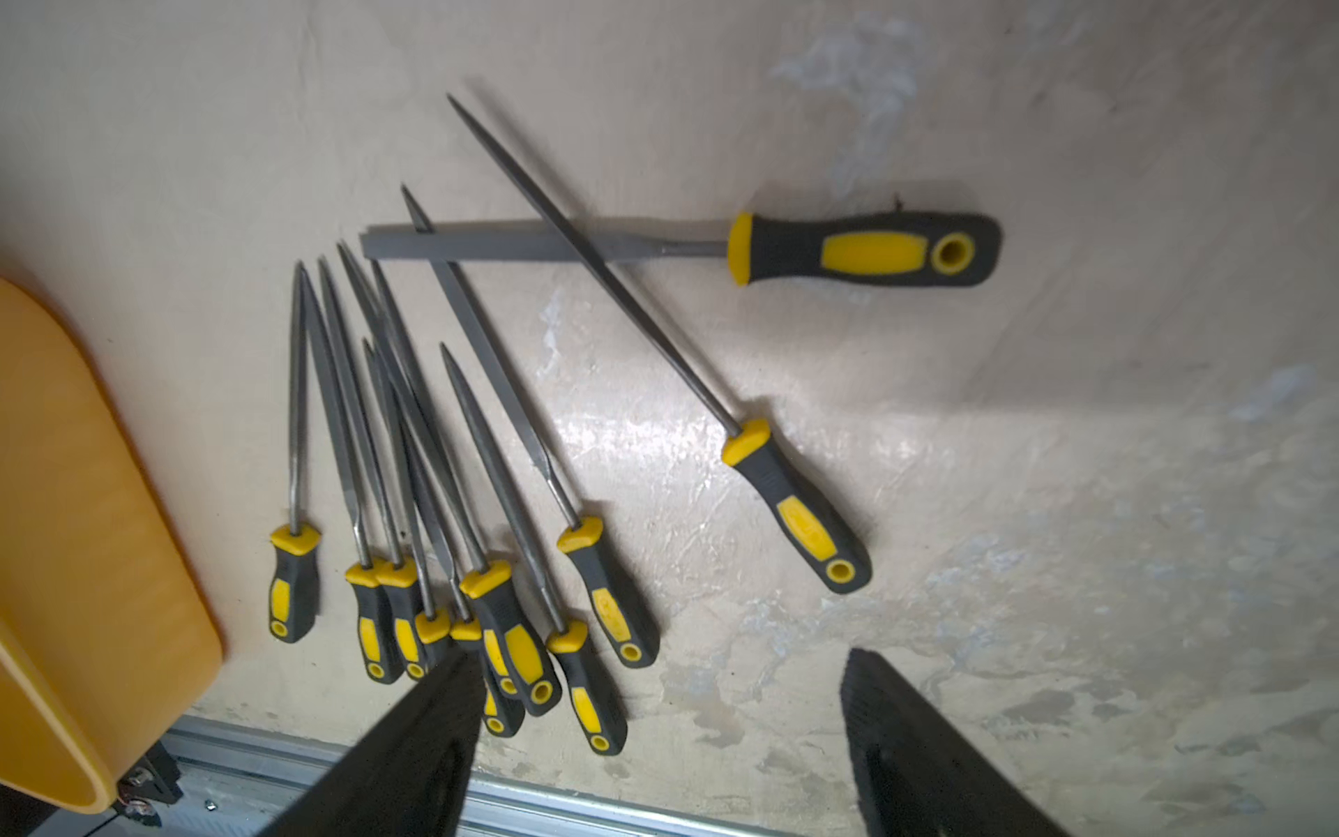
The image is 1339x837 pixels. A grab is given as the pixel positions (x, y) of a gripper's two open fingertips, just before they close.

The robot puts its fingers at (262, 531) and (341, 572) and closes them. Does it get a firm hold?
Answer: Yes

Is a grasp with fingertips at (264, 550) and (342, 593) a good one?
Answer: Yes

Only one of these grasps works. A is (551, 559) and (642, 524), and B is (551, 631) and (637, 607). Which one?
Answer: A

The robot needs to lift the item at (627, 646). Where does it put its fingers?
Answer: [[550, 548], [635, 526]]

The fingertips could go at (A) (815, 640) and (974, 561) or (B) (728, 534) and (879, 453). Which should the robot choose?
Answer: B

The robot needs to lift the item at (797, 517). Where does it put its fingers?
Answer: [[750, 527], [848, 464]]

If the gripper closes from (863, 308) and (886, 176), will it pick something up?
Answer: Yes

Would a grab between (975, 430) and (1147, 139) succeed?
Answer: No

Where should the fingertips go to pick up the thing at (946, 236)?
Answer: [[844, 323], [863, 158]]

